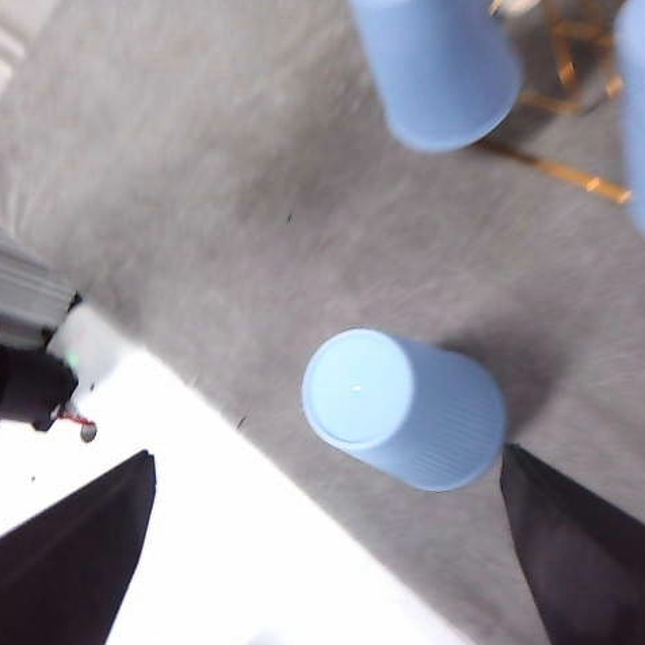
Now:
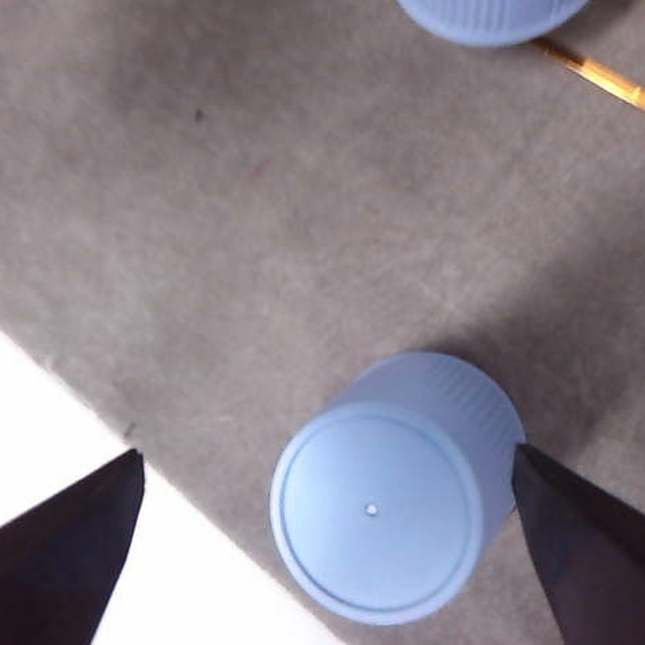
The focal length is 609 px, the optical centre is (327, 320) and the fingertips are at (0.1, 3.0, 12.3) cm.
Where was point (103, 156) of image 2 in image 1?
[231, 249]
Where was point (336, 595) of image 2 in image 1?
[337, 438]
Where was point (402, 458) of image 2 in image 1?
[372, 356]
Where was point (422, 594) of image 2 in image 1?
[381, 429]
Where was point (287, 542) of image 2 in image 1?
[312, 413]
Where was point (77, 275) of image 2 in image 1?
[213, 325]
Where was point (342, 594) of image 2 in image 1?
[340, 436]
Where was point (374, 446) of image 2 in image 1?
[357, 352]
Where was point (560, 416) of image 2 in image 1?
[526, 385]
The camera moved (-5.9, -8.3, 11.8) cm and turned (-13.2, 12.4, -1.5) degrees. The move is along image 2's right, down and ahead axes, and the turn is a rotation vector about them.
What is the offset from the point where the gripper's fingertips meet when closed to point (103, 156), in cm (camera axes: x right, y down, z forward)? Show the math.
In image 1: (231, 249)
Lens distortion: small
Without the rotation = (231, 249) rotated by (13.2, -12.4, 1.5) degrees = (82, 85)
Shift in y = 85 - 156 = -71 px
Pixels from centre = 85 - 320 = -235 px
Depth = (focal length × move down - pixels from centre × move ahead) / shift = (609 × (-8.3) - (-235) × 11.8) / (-71) = (-5054.7 - (-2773)) / (-71) = -2281.7 / (-71) = 32.1 cm
Right of the camera = (x - centre x) × depth / focal length = (103 - 327) × 32.1 / 609 = -11.8 cm
Down from the camera = (y - centre y) × depth / focal length = (156 - 320) × 32.1 / 609 = -8.6 cm
From the fingertips = (right, down, depth) - fingertips = (-11.8, -8.6, 32.1) - (0.1, 3.0, 12.3) = (-11.9, -11.6, 19.8) cm
Between the fingers? no
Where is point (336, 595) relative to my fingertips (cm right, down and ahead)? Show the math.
In image 1: (337, 438)
Lens distortion: small
Without the rotation = (337, 438) rotated by (13.2, -12.4, 1.5) degrees = (203, 295)
Shift in y = 295 - 595 = -300 px
Pixels from centre = 295 - 320 = -25 px
Depth = (focal length × move down - pixels from centre × move ahead) / shift = (609 × (-8.3) - (-25) × 11.8) / (-300) = (-5054.7 - (-295)) / (-300) = -4759.7 / (-300) = 15.9 cm
Right of the camera = (x - centre x) × depth / focal length = (336 - 327) × 15.9 / 609 = 0.2 cm
Down from the camera = (y - centre y) × depth / focal length = (595 - 320) × 15.9 / 609 = 7.2 cm
From the fingertips = (right, down, depth) - fingertips = (0.2, 7.2, 15.9) - (0.1, 3.0, 12.3) = (0.1, 4.2, 3.6) cm
Between the fingers? no
